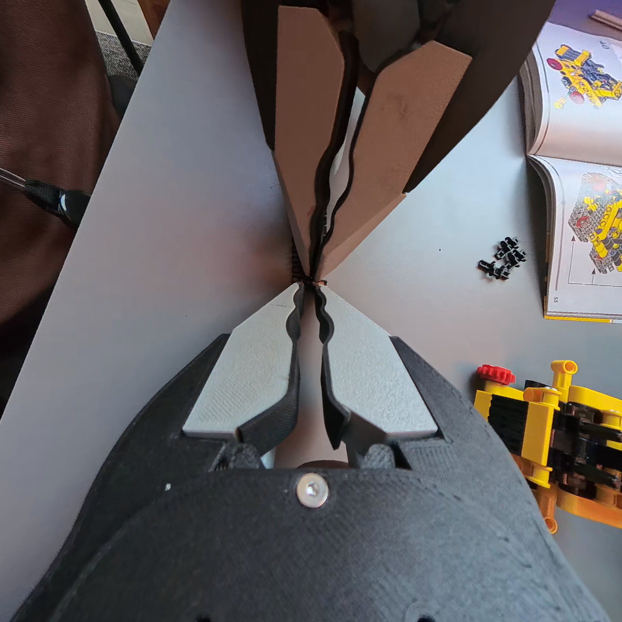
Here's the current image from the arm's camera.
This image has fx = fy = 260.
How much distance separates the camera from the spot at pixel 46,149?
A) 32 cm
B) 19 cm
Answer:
B
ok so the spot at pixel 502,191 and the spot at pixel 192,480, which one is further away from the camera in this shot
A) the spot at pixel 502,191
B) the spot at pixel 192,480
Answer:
A
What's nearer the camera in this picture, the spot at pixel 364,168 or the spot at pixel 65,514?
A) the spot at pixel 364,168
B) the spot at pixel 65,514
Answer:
A
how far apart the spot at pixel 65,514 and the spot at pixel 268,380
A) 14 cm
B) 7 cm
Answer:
A
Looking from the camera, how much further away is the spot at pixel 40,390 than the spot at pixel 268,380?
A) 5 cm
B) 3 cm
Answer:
A
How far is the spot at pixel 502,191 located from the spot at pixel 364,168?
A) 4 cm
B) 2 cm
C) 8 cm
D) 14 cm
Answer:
D
